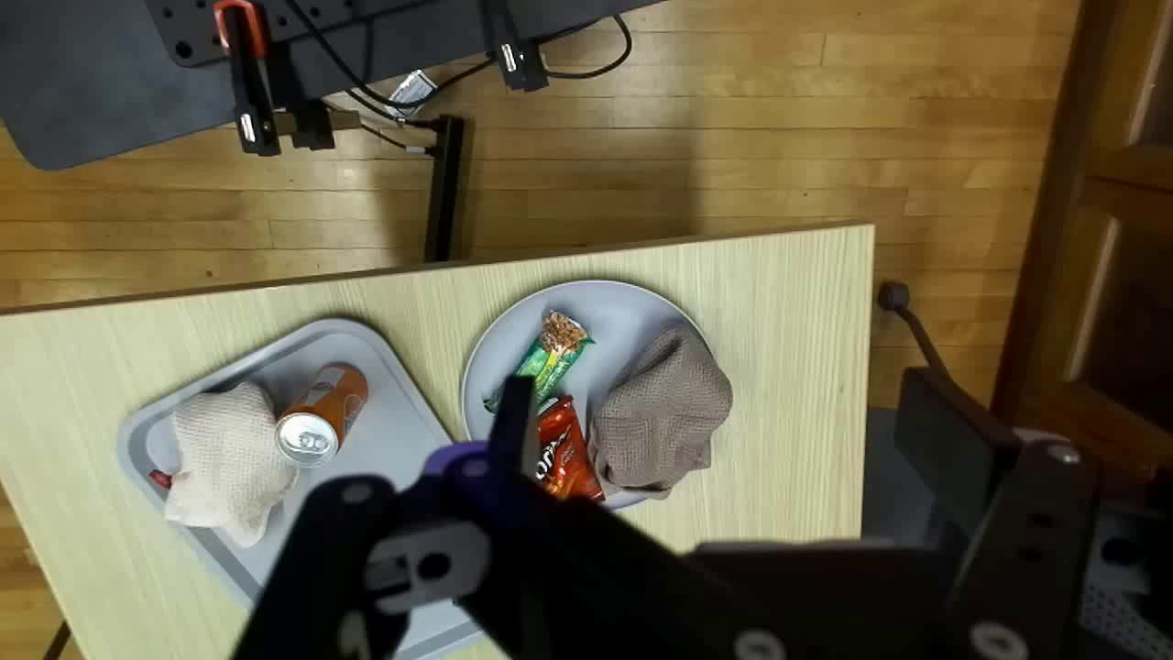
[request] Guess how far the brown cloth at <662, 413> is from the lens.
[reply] 65 cm
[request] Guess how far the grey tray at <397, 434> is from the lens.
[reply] 69 cm
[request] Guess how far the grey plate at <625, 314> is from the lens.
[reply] 67 cm
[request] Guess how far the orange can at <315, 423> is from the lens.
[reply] 57 cm
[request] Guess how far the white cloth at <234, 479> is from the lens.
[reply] 62 cm
